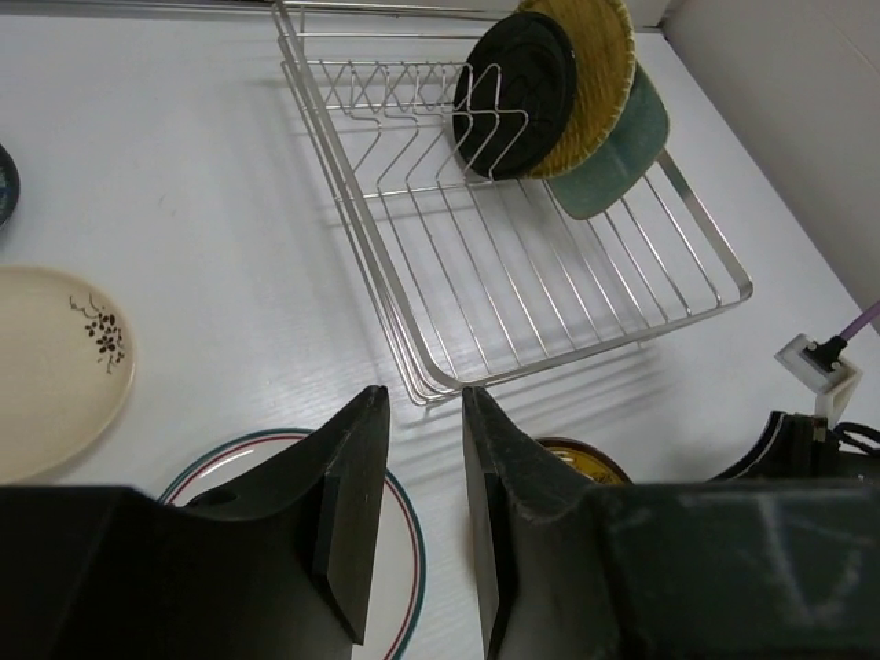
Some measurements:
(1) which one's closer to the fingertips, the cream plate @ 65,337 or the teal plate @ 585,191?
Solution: cream plate
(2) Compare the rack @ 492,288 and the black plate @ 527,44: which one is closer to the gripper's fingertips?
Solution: rack
